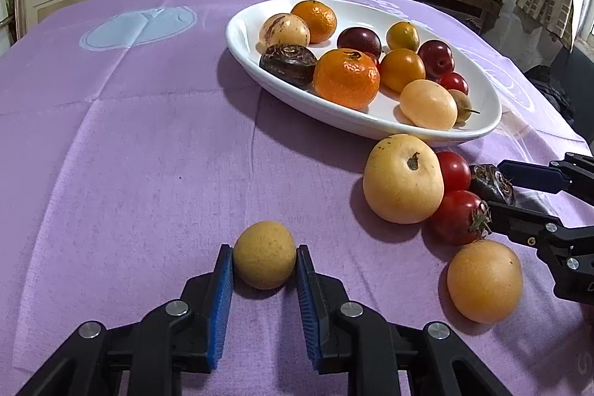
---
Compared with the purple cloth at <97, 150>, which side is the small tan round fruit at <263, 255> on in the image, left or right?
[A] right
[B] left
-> [A]
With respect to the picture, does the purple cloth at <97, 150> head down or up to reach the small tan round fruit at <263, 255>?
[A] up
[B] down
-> [B]
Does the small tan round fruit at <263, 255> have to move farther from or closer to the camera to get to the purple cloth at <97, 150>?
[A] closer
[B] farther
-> [B]
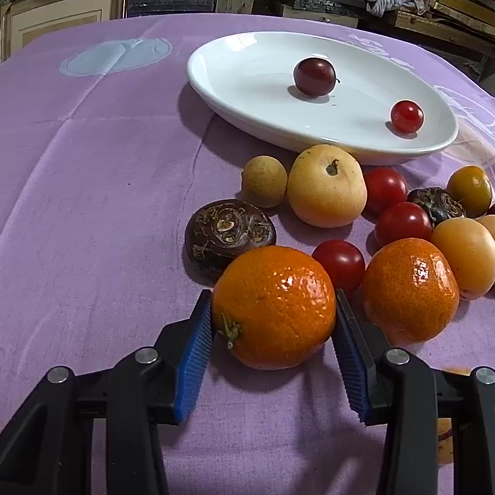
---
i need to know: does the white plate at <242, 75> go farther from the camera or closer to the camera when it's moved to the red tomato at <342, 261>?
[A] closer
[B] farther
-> [A]
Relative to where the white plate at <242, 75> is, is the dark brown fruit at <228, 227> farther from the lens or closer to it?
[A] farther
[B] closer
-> [B]
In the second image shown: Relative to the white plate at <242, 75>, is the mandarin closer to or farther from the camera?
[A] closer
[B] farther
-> [A]
